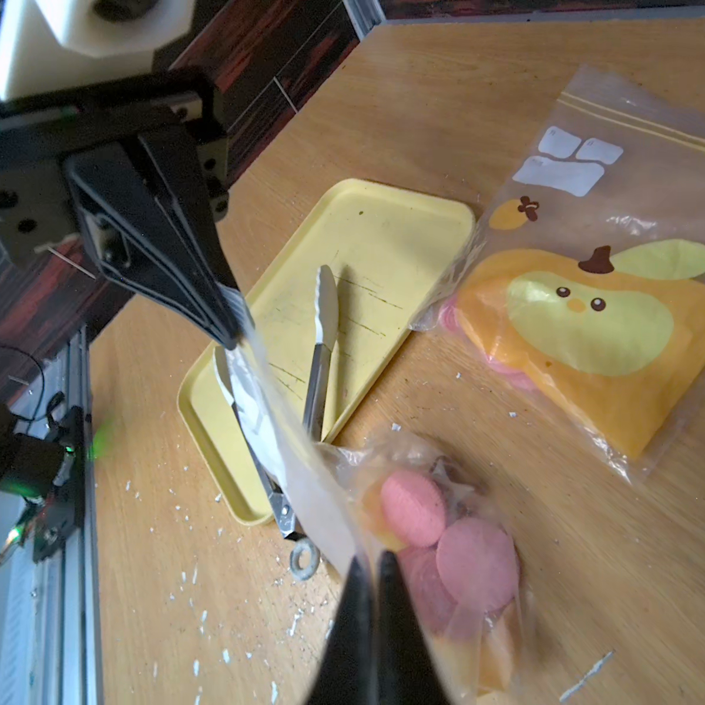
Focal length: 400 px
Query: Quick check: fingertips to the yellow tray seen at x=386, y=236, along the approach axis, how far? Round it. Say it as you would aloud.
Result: Thirty-three centimetres
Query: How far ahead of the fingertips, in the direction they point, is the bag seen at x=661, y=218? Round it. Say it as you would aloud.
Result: Nineteen centimetres
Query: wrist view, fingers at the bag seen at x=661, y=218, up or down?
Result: Up
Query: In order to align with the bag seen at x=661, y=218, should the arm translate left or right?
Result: Right
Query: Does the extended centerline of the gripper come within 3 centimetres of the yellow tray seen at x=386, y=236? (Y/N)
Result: Y
